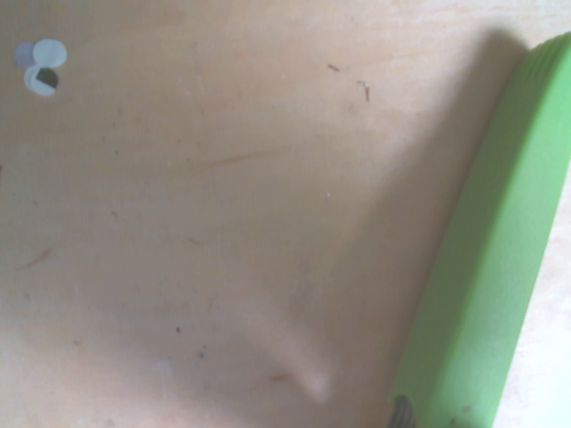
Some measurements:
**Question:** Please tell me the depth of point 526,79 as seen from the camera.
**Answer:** It's roughly 15.2 centimeters from the lens.

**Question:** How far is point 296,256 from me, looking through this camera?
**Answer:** It's 15.8 centimeters away.

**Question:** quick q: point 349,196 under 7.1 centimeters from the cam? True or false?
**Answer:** false

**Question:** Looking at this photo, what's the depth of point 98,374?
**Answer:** Somewhere near 15.9 centimeters.

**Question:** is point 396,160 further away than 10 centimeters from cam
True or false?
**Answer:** true

